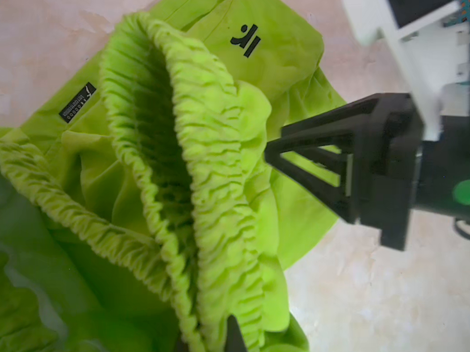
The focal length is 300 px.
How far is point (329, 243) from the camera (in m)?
0.36
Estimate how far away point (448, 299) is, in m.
0.42
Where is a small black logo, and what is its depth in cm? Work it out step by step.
Location: (89, 90)
Opposite edges: (63, 118), (93, 86)
Span in the image = √((93 - 63)² + (118 - 86)²) = 44 px
Actual span ≈ 3.9 cm
Distance from the camera = focal length × actual span / span in the image = 300 × 3.9 / 44 = 26.6 cm
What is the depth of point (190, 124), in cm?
8.3
